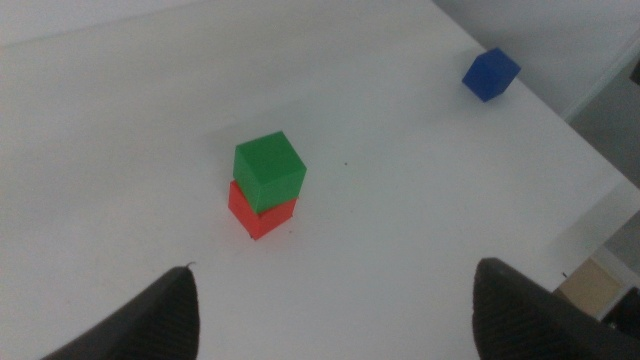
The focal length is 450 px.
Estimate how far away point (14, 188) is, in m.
0.462
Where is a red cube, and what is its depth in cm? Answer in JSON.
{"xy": [261, 223], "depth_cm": 46.0}
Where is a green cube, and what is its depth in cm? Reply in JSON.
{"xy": [270, 169], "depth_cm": 41.2}
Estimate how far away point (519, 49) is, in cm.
84.6
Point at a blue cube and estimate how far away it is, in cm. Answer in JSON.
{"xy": [494, 70], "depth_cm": 64.7}
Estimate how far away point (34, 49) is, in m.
0.577
